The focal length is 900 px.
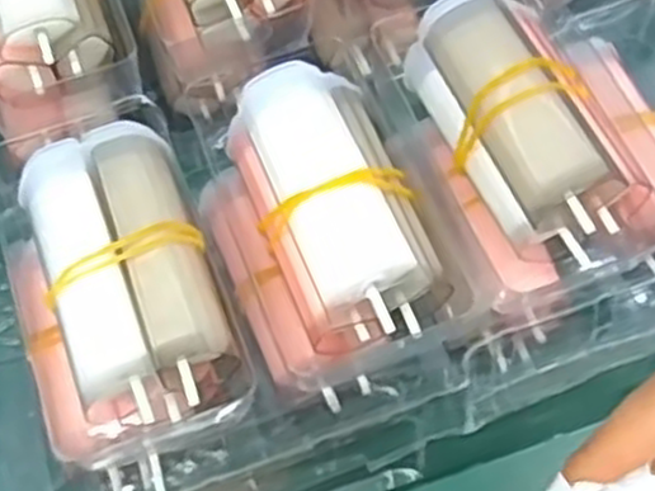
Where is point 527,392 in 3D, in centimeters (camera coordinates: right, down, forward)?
(5.1, 3.7, 23.6)

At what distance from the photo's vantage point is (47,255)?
8.14 inches

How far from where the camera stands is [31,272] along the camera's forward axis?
0.210m

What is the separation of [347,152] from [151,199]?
0.158ft

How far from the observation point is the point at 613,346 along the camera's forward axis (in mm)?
232

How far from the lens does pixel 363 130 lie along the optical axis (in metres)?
0.229

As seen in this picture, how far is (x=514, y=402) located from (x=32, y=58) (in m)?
0.156

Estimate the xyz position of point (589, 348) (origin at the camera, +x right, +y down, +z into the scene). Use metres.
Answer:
(0.066, 0.026, 0.233)

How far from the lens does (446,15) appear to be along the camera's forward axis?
227 mm

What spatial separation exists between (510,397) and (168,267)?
9.6 cm

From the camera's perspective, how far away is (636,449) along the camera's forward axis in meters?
0.153

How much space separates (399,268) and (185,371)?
0.053m

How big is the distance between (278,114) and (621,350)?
104 mm

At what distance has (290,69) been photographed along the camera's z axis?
221 millimetres

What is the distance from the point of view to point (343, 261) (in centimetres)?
20.6

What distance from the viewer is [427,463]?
9.68 inches

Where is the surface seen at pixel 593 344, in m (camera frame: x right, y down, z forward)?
(0.067, 0.025, 0.233)

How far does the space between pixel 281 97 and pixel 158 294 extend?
0.059m
